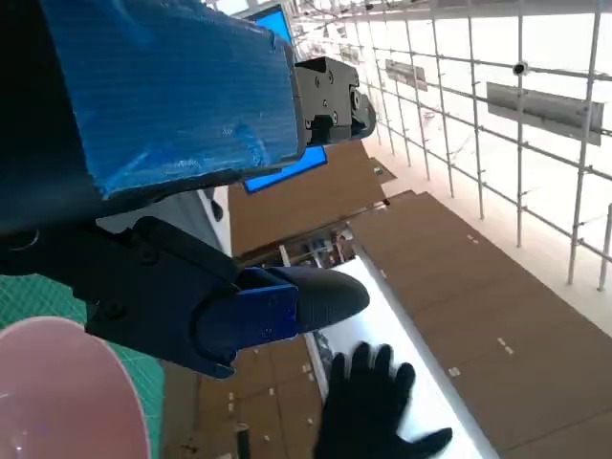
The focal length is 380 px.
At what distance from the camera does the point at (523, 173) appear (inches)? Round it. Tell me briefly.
Relative to the camera, the point at (523, 173) sits at a depth of 130 in.
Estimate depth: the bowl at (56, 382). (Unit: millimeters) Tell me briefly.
The range from the camera to the bowl at (56, 382) is 323 mm.
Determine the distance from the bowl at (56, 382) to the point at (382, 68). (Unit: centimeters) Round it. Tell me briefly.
Straight-line distance, the bowl at (56, 382) to the point at (382, 68): 538 cm.
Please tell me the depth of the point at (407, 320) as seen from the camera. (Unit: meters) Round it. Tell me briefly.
The distance between the lens and the point at (407, 320) is 2.60 m.
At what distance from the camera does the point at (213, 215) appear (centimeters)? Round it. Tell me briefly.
The point at (213, 215) is at a depth of 130 cm.
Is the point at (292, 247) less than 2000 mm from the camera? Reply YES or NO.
NO
